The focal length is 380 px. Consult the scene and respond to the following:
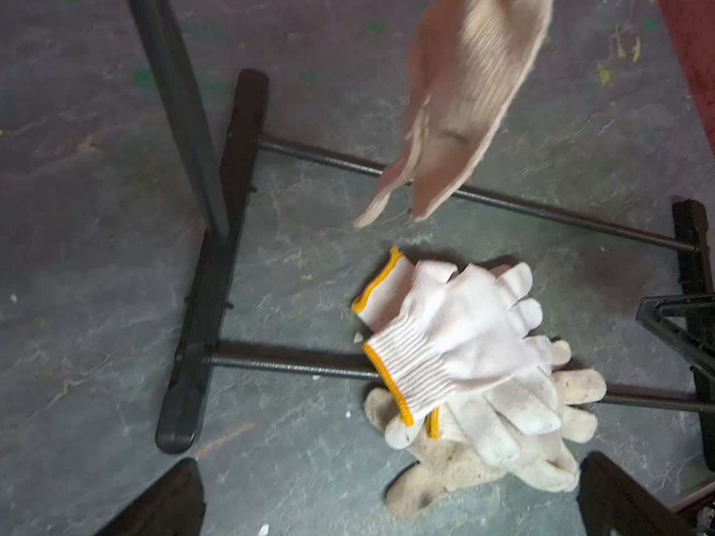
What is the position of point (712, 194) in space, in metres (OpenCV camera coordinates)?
(0.526, -0.102, 0.513)

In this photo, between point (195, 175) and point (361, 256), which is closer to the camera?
point (195, 175)

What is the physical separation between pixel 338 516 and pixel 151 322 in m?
0.215

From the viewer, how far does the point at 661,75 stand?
542 millimetres

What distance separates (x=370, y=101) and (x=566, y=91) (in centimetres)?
28.5

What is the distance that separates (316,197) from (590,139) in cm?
38.0

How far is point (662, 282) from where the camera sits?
18.01 inches

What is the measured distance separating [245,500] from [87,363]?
0.157 metres

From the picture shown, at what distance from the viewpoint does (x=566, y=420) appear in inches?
14.44

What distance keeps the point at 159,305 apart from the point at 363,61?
0.314m

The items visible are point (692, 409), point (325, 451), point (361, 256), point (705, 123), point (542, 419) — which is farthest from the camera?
point (705, 123)

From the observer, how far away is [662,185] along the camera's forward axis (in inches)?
19.45

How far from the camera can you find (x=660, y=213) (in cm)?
48.2

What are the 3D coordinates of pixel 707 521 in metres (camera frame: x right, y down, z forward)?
(0.369, 0.249, 0.372)

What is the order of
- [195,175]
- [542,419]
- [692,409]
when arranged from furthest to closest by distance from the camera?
[692,409], [542,419], [195,175]

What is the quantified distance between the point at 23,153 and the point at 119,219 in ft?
0.287

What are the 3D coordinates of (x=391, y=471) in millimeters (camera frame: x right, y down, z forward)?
(31, 169, 341)

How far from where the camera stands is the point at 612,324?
42.7 cm

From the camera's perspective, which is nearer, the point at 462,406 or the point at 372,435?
the point at 462,406

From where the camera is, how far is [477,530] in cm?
34.6

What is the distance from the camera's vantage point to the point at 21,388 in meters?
0.301

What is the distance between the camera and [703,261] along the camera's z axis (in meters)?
0.449

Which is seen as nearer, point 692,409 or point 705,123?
point 692,409
